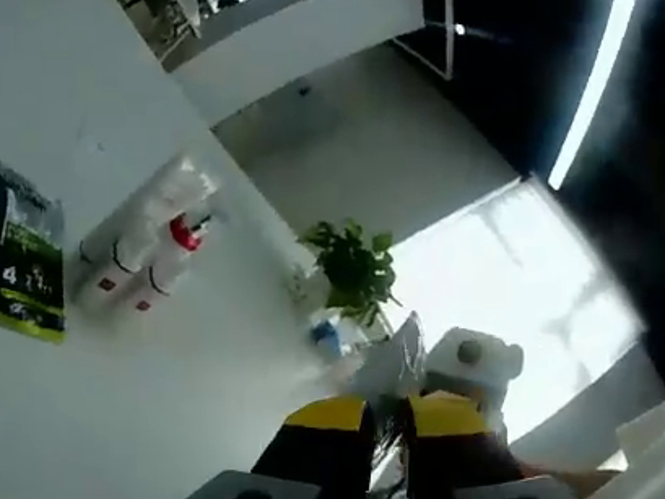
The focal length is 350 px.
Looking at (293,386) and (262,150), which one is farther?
(262,150)

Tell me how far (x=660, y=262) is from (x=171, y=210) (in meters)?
3.047

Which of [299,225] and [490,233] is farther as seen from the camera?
[299,225]

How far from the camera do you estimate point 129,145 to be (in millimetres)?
501

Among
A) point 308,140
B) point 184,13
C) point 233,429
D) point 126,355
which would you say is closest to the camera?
point 126,355

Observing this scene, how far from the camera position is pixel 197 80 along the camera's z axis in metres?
2.310

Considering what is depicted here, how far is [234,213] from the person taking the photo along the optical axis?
0.958 metres

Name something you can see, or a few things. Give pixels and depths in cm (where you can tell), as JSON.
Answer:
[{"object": "table", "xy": [7, 451]}, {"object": "potted plant", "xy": [353, 265], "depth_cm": 110.5}]

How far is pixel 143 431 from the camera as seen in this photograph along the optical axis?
0.260 metres

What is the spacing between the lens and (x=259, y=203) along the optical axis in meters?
1.334

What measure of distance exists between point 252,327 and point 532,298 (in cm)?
230.8

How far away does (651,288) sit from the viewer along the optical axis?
6.424ft

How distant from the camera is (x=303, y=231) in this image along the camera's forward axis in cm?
280.3

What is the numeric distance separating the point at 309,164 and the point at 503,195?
5.569 feet

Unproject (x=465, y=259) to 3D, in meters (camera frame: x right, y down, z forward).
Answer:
(1.008, 0.079, 2.478)

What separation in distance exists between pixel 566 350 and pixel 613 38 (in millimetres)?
2152

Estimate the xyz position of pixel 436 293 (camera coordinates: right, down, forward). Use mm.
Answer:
(760, 329, 2441)

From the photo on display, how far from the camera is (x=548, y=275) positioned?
2.280 meters
